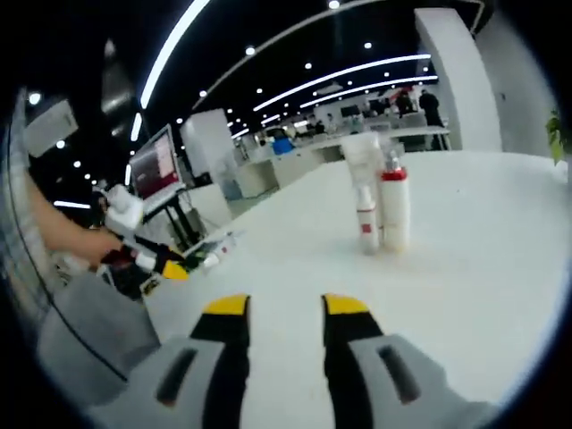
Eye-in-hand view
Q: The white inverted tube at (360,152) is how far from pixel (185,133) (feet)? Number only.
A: 17.4
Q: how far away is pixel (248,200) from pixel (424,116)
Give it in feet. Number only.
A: 12.5
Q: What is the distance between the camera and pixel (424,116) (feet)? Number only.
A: 7.2
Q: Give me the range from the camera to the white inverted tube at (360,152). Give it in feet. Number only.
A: 0.8
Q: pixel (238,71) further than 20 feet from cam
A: no
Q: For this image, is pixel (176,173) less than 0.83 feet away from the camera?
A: no
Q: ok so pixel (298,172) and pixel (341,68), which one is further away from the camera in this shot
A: pixel (341,68)
